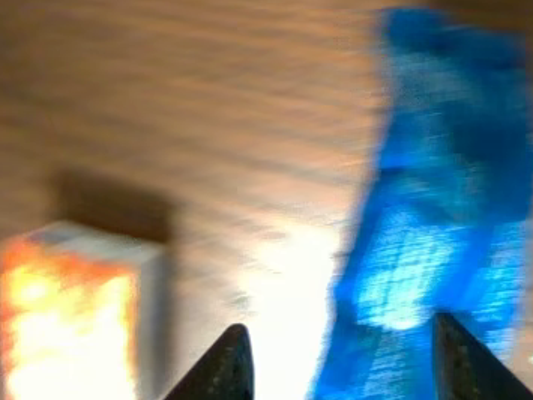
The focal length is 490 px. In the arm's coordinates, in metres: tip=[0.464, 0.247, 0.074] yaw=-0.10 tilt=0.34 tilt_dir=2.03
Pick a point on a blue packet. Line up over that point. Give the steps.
Blue packet: at (439, 253)
Where the gripper would land: (373, 246)
Offset right in the picture: about 0.022 m
Offset up in the picture: about 0.011 m
Picture right, in the arm's axes = (cos(yaw), sin(yaw)) = (cos(-0.10), sin(-0.10)) = (0.995, -0.100)
Picture up, in the arm's axes = (-sin(yaw), cos(yaw)) = (0.100, 0.995)
Move = offset right * picture right + offset up * picture up = 0.022 * (0.995, -0.100) + 0.011 * (0.100, 0.995) = (0.023, 0.009) m
New position = tip + move = (0.464, 0.247) + (0.023, 0.009) = (0.487, 0.256) m
Length of the move = sqrt(0.023^2 + 0.009^2) = 0.025 m
Lined up before the move (within 0.02 m)? 0.025 >= 0.02, so no
